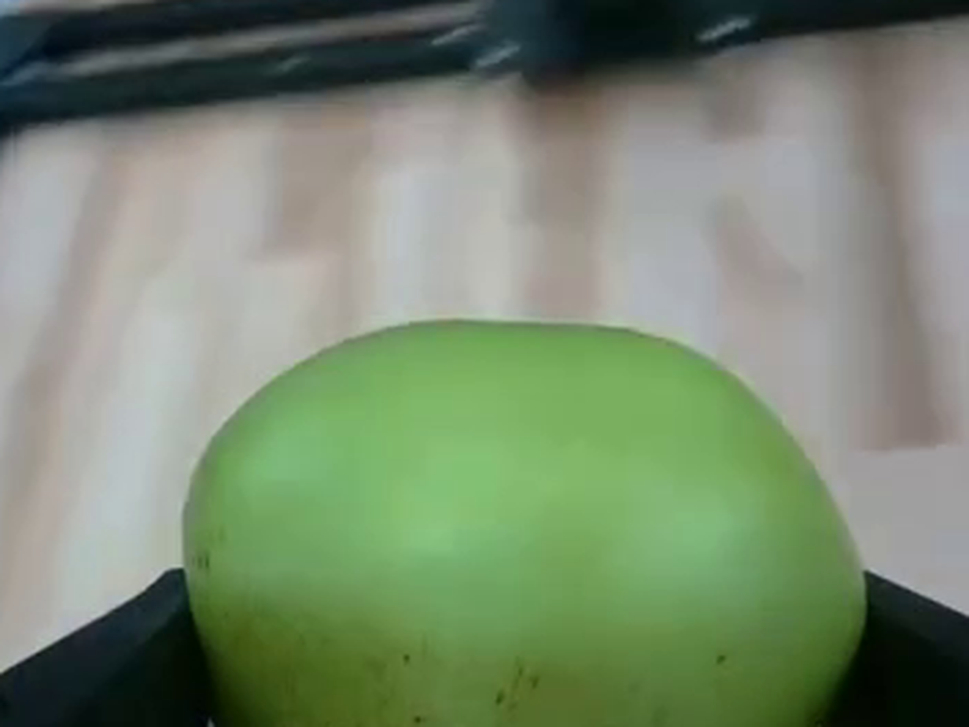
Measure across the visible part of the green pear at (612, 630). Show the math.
Real size ≈ 6.6 cm
Endpoints: (199, 630), (863, 630)
Size in pixels = 863 - 199 = 664 px
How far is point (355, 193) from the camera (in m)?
0.450
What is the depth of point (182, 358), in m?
0.432
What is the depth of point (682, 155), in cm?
41.0
